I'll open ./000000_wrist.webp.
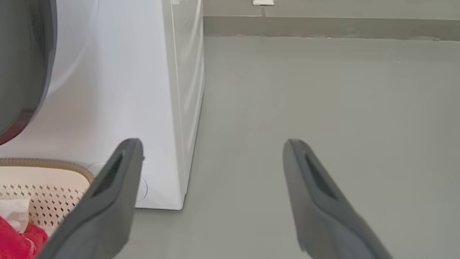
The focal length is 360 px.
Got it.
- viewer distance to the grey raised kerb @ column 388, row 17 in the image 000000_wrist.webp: 1229 millimeters
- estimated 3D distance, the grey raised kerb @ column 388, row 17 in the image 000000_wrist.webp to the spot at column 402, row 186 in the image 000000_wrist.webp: 727 millimeters
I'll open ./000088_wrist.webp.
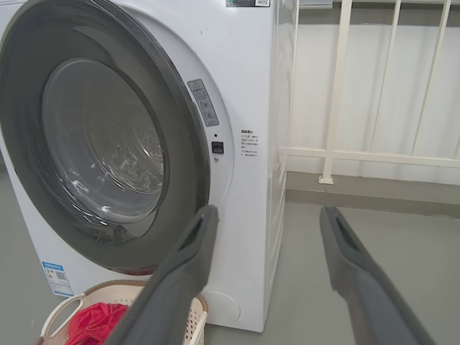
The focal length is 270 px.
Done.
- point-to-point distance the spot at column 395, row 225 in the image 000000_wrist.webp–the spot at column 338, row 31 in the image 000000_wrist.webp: 792 millimeters
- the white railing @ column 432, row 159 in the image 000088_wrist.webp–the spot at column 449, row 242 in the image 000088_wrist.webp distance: 442 millimeters
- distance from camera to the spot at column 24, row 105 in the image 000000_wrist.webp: 396 millimeters
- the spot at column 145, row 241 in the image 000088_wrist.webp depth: 566 millimeters
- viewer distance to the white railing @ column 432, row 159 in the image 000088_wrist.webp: 1221 millimeters
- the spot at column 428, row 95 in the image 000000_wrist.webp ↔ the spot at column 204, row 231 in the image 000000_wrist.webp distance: 726 millimeters
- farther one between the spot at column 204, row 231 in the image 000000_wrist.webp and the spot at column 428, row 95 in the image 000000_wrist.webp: The spot at column 428, row 95 in the image 000000_wrist.webp
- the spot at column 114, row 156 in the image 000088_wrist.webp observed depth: 614 millimeters
